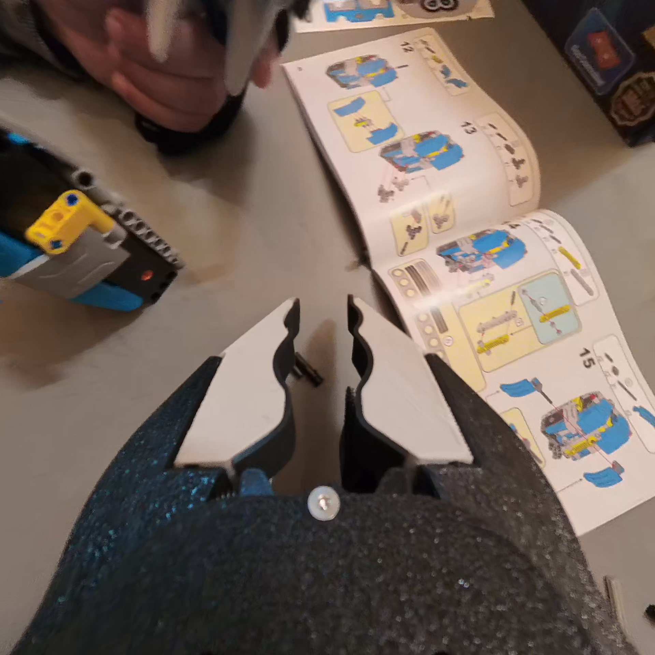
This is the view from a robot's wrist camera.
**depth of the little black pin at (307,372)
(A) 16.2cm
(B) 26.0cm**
A

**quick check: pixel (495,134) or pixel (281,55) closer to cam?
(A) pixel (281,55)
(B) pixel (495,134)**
B

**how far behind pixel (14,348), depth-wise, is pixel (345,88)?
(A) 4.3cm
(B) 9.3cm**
A

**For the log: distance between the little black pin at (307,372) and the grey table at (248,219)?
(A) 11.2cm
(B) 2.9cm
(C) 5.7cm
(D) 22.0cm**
A

